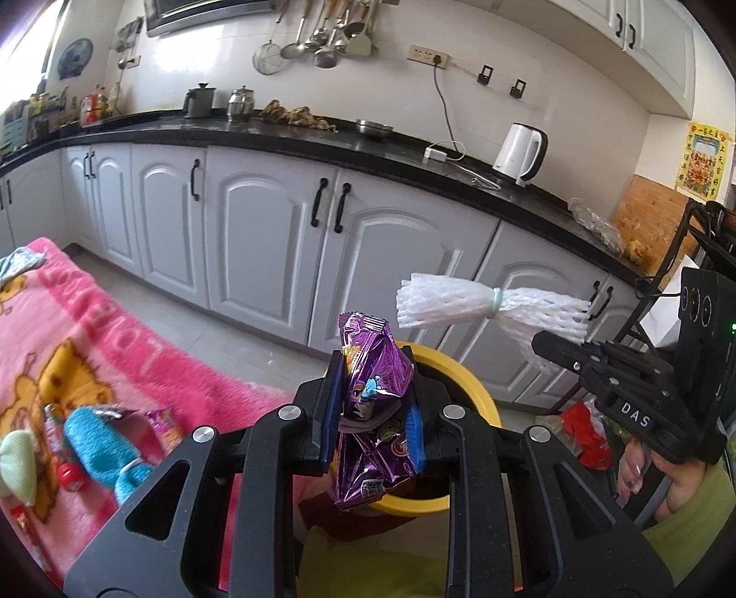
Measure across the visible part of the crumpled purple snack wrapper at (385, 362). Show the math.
Physical size ≈ 2.4 cm
Edge pixels: (346, 366), (410, 361)
Apparent size = √((410 − 346)² + (366 − 361)²) = 64 px
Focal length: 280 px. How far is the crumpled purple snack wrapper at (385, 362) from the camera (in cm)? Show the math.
Depth = focal length × physical size / apparent size = 280 × 2.4 / 64 = 10.5 cm
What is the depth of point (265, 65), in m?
0.879
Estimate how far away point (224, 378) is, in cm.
26.7
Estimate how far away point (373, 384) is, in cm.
9.0
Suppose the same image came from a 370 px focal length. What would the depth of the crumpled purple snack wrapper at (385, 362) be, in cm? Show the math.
Depth = focal length × physical size / apparent size = 370 × 2.4 / 64 = 13.9 cm
